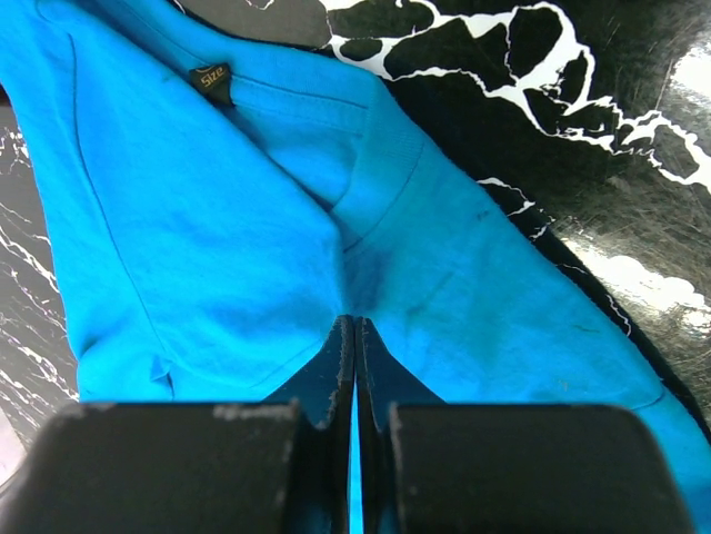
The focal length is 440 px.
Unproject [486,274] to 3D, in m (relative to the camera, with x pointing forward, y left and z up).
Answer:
(0.154, -0.045, -0.001)

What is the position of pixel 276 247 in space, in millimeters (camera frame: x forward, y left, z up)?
(188, 36, 10)

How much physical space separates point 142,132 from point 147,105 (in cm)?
1.6

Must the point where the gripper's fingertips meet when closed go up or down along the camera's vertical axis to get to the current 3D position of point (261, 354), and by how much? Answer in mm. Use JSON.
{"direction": "down", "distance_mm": 25}

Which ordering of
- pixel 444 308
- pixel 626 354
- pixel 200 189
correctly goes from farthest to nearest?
pixel 200 189 → pixel 444 308 → pixel 626 354

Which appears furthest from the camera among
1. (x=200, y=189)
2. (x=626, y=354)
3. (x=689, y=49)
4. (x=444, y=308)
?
(x=200, y=189)

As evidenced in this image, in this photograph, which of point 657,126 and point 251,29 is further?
point 251,29

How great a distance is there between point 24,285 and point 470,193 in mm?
404

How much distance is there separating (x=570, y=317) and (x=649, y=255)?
0.104 ft

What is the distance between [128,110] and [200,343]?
12.8 cm

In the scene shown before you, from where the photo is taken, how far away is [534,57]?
0.12m

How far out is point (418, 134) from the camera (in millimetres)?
139

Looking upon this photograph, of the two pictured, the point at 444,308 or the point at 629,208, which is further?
the point at 444,308

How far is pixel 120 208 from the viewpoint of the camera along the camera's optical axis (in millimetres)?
223

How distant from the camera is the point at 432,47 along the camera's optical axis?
0.410ft

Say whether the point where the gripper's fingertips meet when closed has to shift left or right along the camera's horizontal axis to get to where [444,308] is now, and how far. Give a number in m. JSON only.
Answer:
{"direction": "right", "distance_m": 0.035}

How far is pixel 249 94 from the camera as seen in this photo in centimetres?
15.9

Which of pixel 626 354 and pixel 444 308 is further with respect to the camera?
pixel 444 308

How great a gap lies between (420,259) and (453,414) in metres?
0.13

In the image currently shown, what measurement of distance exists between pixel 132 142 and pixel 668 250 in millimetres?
213

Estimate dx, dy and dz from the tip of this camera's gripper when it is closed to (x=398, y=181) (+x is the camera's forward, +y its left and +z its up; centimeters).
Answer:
(0.1, -1.5, 5.0)

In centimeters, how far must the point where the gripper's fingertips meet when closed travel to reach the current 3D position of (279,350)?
8.7

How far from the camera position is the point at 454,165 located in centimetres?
14.1

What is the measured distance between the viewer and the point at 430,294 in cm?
16.9

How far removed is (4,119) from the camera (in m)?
0.25

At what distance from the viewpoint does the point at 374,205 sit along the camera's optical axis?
15.9 centimetres

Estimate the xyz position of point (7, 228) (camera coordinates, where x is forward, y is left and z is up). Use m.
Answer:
(0.329, 0.270, 0.033)
